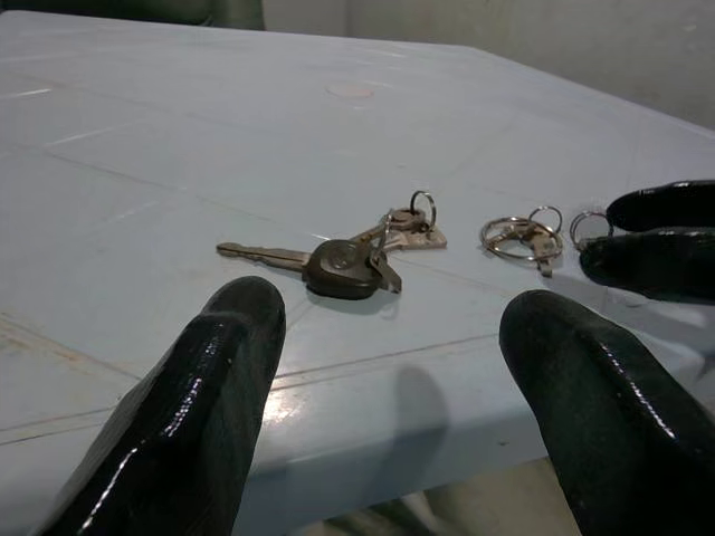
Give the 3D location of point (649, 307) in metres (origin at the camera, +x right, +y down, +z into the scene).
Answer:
(0.138, 0.020, 0.216)

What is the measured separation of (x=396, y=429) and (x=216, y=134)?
0.911 ft

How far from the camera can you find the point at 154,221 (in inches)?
9.07

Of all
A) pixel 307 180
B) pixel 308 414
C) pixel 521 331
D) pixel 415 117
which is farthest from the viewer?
pixel 415 117

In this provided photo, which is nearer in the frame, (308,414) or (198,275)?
(308,414)

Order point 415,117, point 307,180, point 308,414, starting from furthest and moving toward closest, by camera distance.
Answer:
point 415,117
point 307,180
point 308,414

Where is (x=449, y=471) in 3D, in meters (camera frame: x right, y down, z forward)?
(0.031, 0.073, 0.160)

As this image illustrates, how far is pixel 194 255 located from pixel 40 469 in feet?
0.35

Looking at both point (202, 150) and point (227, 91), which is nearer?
point (202, 150)

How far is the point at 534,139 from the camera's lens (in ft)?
1.39

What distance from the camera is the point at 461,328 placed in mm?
189

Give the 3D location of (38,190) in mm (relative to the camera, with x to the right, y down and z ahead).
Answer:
(-176, -41, 245)

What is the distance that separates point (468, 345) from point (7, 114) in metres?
0.37

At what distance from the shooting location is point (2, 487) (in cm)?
11.8

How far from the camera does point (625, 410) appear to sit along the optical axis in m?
0.06

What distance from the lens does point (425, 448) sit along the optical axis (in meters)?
0.15

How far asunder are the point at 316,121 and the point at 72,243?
9.51 inches

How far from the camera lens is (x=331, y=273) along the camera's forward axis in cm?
19.5

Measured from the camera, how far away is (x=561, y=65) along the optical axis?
877mm

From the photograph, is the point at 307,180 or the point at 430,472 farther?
the point at 307,180

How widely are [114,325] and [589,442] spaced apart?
16.2 cm

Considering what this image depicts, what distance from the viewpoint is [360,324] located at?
0.18 meters

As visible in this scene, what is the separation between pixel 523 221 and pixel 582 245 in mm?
34
